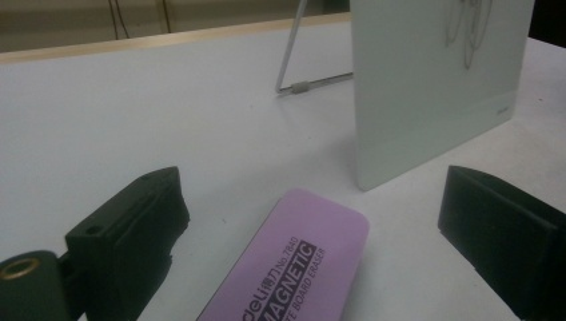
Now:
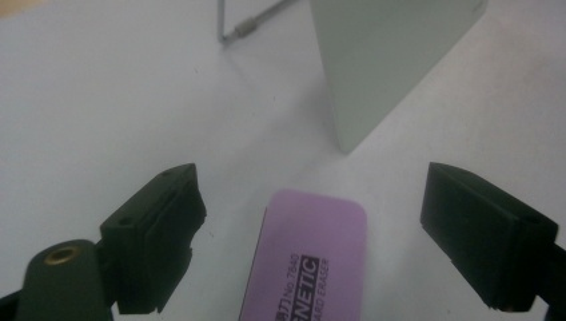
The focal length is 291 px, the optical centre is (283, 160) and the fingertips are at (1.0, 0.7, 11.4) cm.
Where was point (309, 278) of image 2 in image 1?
[302, 260]
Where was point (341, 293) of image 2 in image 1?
[331, 280]
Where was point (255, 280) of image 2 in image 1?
[252, 247]
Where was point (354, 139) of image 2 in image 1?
[372, 182]
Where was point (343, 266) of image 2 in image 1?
[338, 259]
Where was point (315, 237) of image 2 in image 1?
[317, 230]
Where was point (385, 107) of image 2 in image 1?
[405, 163]
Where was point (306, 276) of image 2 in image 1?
[300, 257]
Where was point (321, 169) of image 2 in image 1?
[335, 197]
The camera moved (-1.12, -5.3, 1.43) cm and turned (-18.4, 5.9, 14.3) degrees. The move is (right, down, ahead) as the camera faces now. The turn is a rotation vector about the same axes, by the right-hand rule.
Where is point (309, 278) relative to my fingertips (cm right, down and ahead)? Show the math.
In image 1: (302, 260)
Lens distortion: small
With the camera's turn undone = (302, 260) rotated by (18.4, -5.9, -14.3) degrees = (283, 160)
Shift in y = 160 - 278 = -118 px
Pixels from centre = 160 - 160 = 0 px
Depth = (focal length · move down - pixels from centre · move ahead) / shift = (291 · (-5.3) - 0 · 1.43) / (-118) = (-1542.3 - 0) / (-118) = -1542.3 / (-118) = 13.1 cm
Right of the camera = (x - centre x) · depth / focal length = (309 - 283) · 13.1 / 291 = 1.2 cm
Down from the camera = (y - centre y) · depth / focal length = (278 - 160) · 13.1 / 291 = 5.3 cm
Offset = (right, down, depth) - fingertips = (1.2, 5.3, 13.1) - (1.0, 0.7, 11.4) = (0.2, 4.6, 1.7) cm
Is that point where the fingertips would close? no
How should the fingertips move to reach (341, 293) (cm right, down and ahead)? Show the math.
In image 1: (331, 280)
Lens distortion: small
With the camera's turn undone = (331, 280) rotated by (18.4, -5.9, -14.3) degrees = (313, 170)
Shift in y = 170 - 293 = -123 px
Pixels from centre = 170 - 160 = 10 px
Depth = (focal length · move down - pixels from centre · move ahead) / shift = (291 · (-5.3) - 10 · 1.43) / (-123) = (-1542.3 - 14.3) / (-123) = -1556.6 / (-123) = 12.7 cm
Right of the camera = (x - centre x) · depth / focal length = (341 - 283) · 12.7 / 291 = 2.5 cm
Down from the camera = (y - centre y) · depth / focal length = (293 - 160) · 12.7 / 291 = 5.8 cm
Offset = (right, down, depth) - fingertips = (2.5, 5.8, 12.7) - (1.0, 0.7, 11.4) = (1.5, 5.1, 1.3) cm
Is that point where the fingertips would close? no
